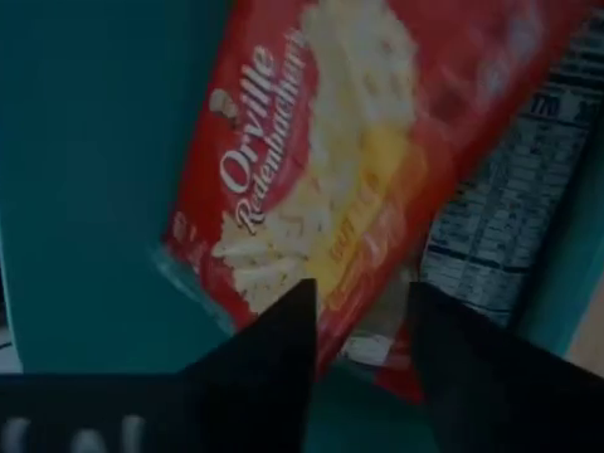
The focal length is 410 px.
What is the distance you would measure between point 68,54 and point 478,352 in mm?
168

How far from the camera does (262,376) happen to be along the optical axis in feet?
0.193

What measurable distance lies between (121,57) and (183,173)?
53 mm

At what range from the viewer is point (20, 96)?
0.147m

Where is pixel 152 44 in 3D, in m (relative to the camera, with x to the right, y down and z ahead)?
(-0.063, -0.078, 0.179)

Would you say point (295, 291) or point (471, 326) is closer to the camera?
point (471, 326)

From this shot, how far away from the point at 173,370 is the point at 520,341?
19.2 cm

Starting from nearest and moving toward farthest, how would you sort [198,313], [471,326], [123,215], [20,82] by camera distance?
[471,326] → [20,82] → [123,215] → [198,313]

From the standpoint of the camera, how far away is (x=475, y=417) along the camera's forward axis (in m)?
0.066

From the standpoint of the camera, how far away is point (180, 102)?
198 mm

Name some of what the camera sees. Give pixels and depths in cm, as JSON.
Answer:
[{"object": "basket", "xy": [76, 164], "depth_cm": 16.8}]

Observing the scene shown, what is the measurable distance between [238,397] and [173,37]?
0.591 feet

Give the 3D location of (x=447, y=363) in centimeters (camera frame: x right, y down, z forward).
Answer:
(2.8, 2.6, 7.6)

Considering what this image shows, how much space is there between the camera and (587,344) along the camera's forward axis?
0.160 m

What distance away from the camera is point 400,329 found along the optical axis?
0.161 m

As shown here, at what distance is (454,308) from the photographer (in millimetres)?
83

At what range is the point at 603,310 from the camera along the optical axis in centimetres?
15.5

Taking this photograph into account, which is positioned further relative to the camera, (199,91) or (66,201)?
(199,91)
